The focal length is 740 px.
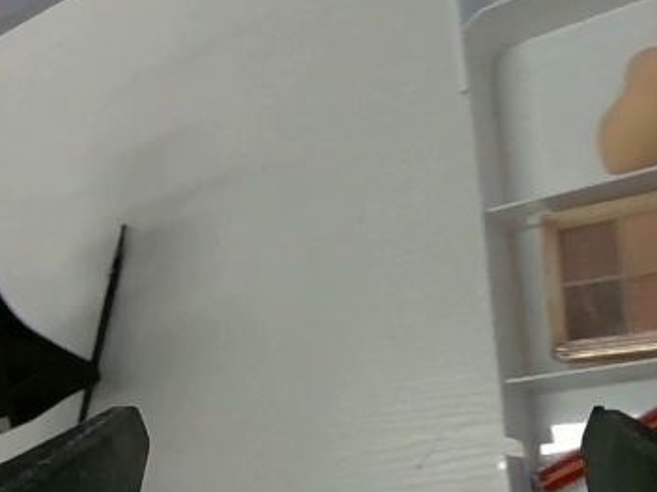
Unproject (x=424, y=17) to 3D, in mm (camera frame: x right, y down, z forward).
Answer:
(55, -129, 431)

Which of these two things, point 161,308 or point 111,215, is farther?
point 111,215

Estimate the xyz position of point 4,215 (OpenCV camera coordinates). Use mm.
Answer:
(-263, -24, 611)

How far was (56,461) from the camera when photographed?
10.9 cm

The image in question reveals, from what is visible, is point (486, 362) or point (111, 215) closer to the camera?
point (486, 362)

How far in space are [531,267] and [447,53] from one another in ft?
0.461

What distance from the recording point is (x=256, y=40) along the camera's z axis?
0.503 meters

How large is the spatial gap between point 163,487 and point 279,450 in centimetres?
8.9

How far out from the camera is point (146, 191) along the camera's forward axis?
52.3 centimetres

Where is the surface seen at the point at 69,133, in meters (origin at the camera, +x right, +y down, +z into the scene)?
(-0.201, -0.087, 0.591)

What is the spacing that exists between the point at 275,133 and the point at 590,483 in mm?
363

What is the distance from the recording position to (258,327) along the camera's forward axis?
1.433 feet

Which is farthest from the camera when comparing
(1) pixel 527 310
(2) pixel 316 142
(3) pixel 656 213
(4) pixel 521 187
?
(2) pixel 316 142

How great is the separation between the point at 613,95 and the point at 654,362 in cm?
13.5

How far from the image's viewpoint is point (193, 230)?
0.488 meters

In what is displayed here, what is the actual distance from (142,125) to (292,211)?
0.532 ft

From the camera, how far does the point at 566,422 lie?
32.0 cm

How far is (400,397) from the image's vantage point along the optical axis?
373mm

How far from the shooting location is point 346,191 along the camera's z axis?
1.405 feet

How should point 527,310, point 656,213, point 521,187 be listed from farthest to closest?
point 521,187, point 527,310, point 656,213

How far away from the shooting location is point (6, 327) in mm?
430

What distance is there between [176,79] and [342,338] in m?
0.244

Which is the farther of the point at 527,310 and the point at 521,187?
the point at 521,187
